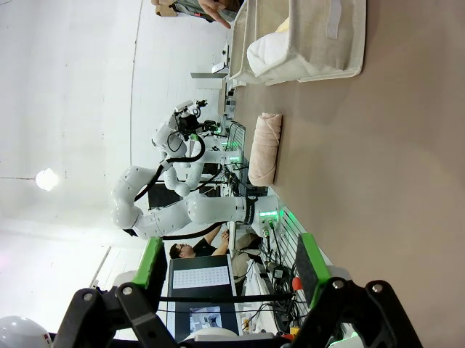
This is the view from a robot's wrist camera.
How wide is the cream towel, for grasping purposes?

78 millimeters.

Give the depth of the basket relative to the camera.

336 millimeters.

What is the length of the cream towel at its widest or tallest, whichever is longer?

210 millimeters.

